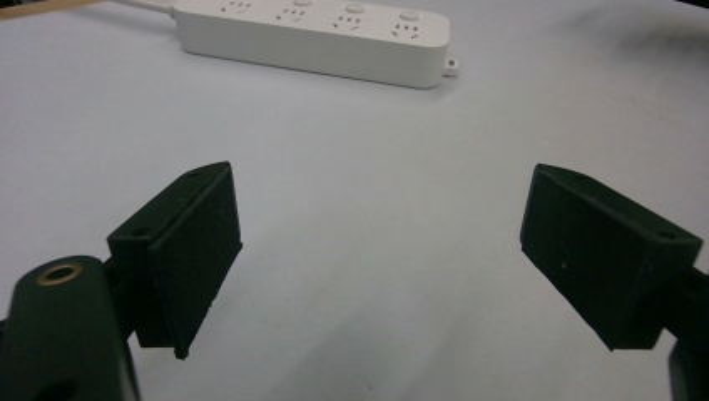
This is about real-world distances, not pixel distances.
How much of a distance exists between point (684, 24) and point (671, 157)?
0.963ft

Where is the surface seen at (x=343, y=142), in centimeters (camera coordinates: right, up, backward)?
(-0.7, 3.4, -21.4)

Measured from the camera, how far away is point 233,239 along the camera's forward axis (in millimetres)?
98

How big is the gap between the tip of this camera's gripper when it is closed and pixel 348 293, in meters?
0.057

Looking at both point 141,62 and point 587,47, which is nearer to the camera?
point 141,62

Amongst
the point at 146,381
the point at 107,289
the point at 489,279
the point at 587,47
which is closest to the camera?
the point at 107,289

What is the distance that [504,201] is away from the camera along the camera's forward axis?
18.7 cm

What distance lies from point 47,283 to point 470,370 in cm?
12.2

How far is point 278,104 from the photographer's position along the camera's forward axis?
0.785 ft

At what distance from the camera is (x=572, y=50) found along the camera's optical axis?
1.077 ft

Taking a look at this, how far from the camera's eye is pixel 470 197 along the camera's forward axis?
0.187 metres

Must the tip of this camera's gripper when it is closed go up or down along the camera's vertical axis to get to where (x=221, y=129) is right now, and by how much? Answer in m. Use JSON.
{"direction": "up", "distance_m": 0.038}

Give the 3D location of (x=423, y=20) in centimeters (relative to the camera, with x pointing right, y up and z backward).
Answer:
(5.3, 13.7, -27.5)

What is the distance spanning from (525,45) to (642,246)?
320 mm

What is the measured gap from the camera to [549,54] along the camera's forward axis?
1.055 ft

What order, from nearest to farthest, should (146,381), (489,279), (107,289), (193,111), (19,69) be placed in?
(107,289)
(146,381)
(489,279)
(193,111)
(19,69)

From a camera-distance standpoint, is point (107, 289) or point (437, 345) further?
point (437, 345)

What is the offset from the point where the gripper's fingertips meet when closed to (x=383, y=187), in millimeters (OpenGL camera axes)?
(10, 2, -82)

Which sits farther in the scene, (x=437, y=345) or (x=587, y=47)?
(x=587, y=47)

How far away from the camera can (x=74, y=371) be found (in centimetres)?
4.7

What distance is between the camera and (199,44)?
27.1cm

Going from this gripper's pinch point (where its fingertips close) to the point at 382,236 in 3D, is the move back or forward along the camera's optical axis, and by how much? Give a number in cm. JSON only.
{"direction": "forward", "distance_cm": 5.9}

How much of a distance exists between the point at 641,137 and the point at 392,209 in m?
0.184

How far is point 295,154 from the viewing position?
0.672ft

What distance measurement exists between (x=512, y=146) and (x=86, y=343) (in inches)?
8.80

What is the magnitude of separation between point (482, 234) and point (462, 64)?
0.182 m

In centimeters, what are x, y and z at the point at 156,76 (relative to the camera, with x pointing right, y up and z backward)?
(-14.1, 8.9, -25.6)
